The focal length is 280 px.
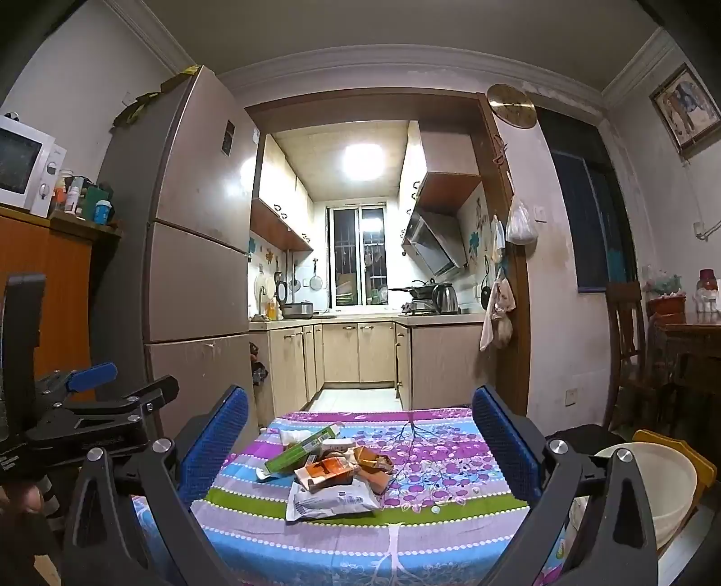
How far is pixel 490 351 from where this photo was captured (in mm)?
1453

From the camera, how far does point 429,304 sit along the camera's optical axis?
6.486 feet

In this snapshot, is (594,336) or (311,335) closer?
(594,336)

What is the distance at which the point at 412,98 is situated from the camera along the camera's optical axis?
1285 millimetres

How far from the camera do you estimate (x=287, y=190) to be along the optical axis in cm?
243.0

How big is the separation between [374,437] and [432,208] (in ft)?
6.425

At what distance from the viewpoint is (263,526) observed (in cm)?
28.5

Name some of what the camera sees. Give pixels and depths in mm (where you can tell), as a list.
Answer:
- tall fridge (194, 270): 778 mm
- white plastic packet (328, 498): 326 mm
- striped floral cloth (360, 541): 268 mm
- green carton (297, 450): 439 mm
- white bucket (649, 486)
- orange wrapper (326, 469): 388 mm

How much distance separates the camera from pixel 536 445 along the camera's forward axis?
7.2 cm

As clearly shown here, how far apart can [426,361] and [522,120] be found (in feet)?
5.302

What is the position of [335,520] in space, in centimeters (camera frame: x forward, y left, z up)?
(31.3, 3.5, -30.8)

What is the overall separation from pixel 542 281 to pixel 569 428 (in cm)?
85.9

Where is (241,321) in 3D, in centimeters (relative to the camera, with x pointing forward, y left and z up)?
(108.9, 50.0, -5.5)

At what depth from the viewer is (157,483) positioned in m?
0.050

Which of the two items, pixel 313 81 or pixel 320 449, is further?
pixel 313 81

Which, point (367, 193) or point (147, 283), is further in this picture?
point (367, 193)

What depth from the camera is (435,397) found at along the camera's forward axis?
1469 millimetres

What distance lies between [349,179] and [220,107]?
2.293 m
